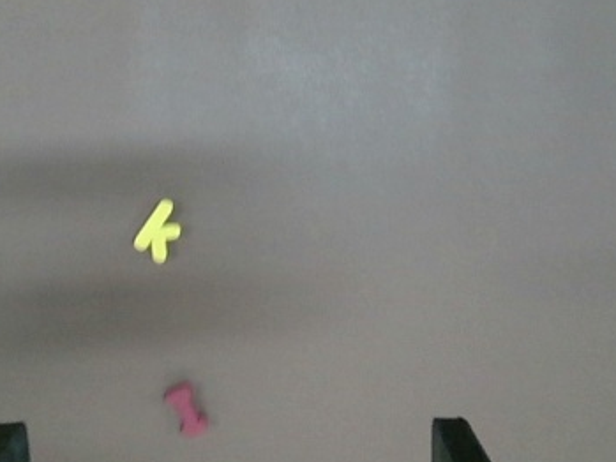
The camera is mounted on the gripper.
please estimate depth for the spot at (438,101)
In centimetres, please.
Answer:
41.4
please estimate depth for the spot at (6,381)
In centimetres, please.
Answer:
40.4
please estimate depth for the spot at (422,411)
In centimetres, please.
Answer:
44.6
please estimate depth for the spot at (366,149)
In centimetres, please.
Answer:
41.3
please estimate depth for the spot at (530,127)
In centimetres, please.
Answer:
42.5
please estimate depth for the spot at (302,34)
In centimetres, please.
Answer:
39.6
